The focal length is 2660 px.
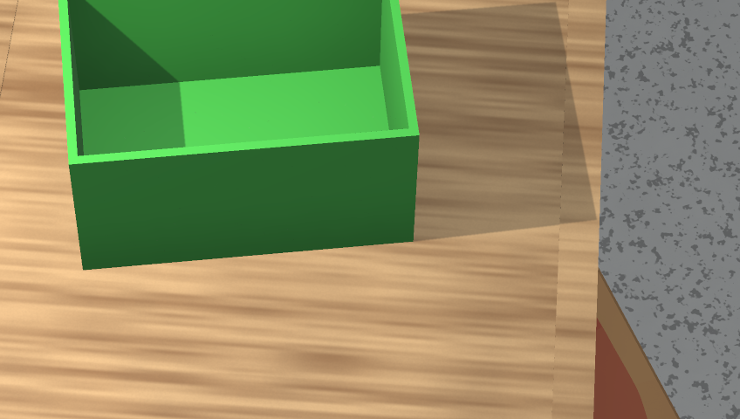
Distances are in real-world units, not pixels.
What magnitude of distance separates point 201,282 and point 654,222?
4.044 ft

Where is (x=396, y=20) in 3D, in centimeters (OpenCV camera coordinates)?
(1.0, -7.2, 101.7)

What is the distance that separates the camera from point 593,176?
3.499 ft

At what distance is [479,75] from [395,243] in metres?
0.090

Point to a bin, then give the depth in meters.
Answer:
(236,97), 1.082 meters

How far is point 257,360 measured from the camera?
101.7cm

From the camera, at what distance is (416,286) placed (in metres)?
1.037

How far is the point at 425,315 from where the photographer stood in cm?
103.0

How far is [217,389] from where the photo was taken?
1.010 meters

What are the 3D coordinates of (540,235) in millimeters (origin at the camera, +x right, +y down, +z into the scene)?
(67, 10, 1051)

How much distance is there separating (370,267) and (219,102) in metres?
0.098

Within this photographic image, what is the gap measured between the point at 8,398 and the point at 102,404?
0.117 ft

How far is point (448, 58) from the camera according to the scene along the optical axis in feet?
3.604

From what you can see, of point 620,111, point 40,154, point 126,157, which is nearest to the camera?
point 126,157

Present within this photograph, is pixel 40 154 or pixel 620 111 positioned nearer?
pixel 40 154

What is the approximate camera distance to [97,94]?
108.1 centimetres

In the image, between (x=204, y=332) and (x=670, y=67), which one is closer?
(x=204, y=332)

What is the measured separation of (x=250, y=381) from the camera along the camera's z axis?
1.012 meters
